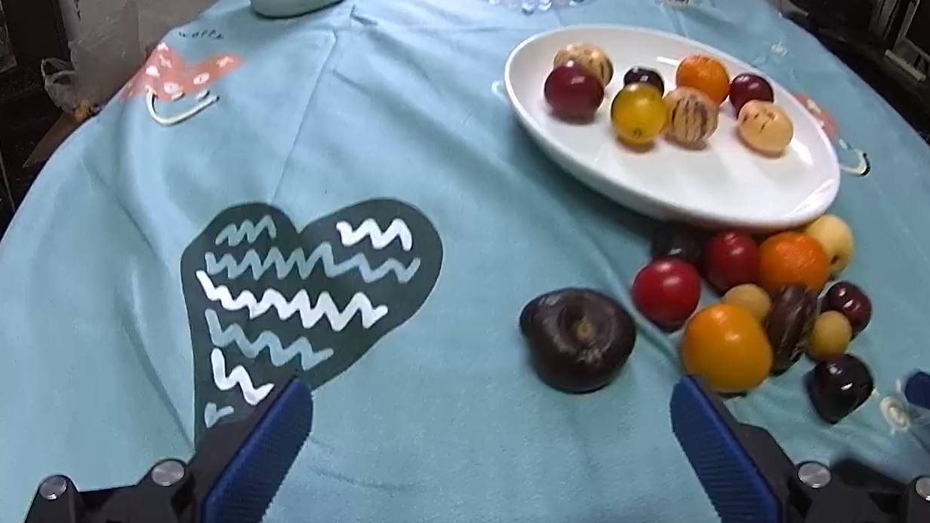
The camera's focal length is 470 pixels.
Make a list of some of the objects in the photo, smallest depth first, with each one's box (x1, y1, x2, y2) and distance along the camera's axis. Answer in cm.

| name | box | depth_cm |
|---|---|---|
| orange fruit | [681, 302, 773, 393] | 17.0 |
| brown date fruit | [765, 283, 817, 374] | 17.3 |
| yellow fruit | [807, 310, 853, 361] | 18.5 |
| yellow fruit | [722, 283, 772, 324] | 19.5 |
| orange fruit | [758, 231, 829, 296] | 20.7 |
| yellow fruit | [804, 214, 855, 277] | 21.8 |
| yellow fruit | [610, 83, 667, 147] | 27.5 |
| white oval plate | [505, 25, 840, 230] | 28.2 |
| yellow fruit | [736, 100, 794, 157] | 29.1 |
| yellow fruit | [553, 42, 614, 86] | 32.0 |
| orange fruit | [676, 55, 731, 105] | 32.3 |

